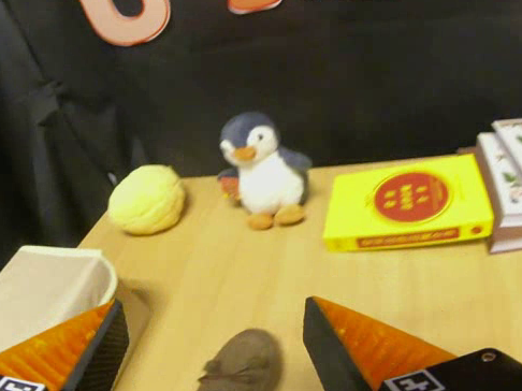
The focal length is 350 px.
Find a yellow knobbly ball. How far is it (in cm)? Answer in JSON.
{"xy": [147, 198], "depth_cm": 70.4}
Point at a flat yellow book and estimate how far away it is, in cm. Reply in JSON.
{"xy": [408, 201], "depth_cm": 52.3}
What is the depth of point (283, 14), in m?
0.660
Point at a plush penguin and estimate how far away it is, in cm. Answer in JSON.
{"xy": [264, 172], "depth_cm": 62.9}
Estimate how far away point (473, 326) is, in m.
0.324
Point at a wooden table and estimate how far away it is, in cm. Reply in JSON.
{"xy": [480, 299], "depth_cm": 35.3}
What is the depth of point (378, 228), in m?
0.505
